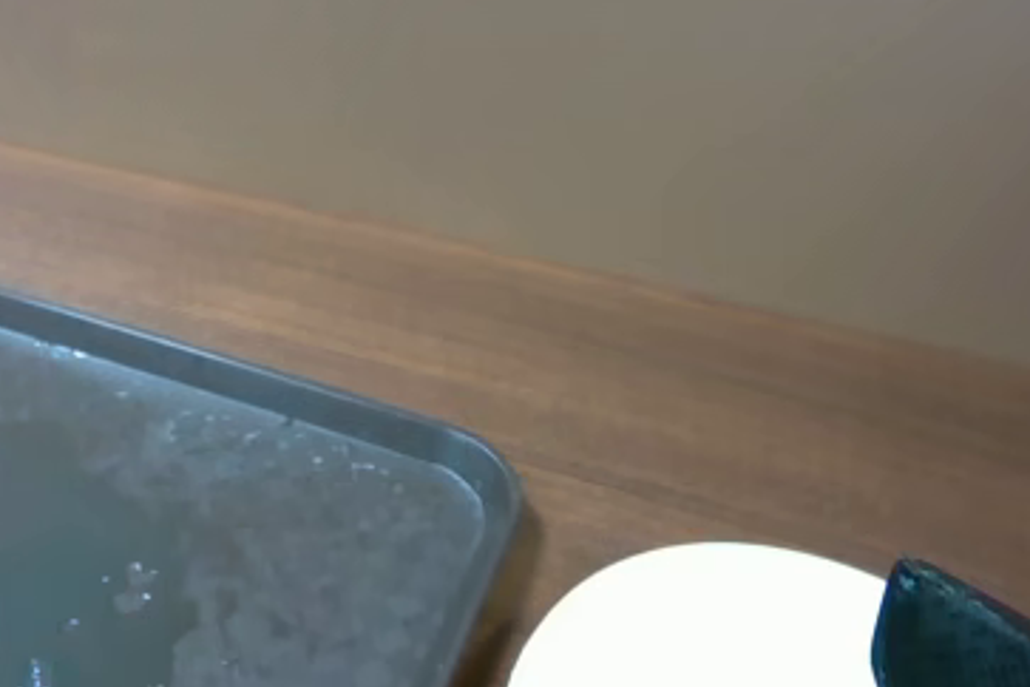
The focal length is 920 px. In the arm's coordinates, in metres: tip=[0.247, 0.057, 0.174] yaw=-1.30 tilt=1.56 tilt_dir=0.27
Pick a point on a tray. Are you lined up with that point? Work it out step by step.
Tray: pixel (231, 526)
Going straight down, the gripper lands: below the picture
Error right in the picture ≈ -0.061 m
Error up in the picture ≈ 0.213 m
Picture right, in the arm's axes = (cos(yaw), sin(yaw)) = (cos(-1.30), sin(-1.30)) = (0.267, -0.964)
Picture up, in the arm's axes = (-sin(yaw), cos(yaw)) = (0.964, 0.267)
Move = error right · picture right + error up · picture up = -0.061 · (0.267, -0.964) + 0.213 · (0.964, 0.267) = (0.189, 0.116) m
New position = tip + move = (0.247, 0.057) + (0.189, 0.116) = (0.436, 0.173) m
Distance to move = √(0.189² + 0.116²) = 0.222 m
Lined up (within 0.02 m)? 0.222 ≥ 0.02, so no
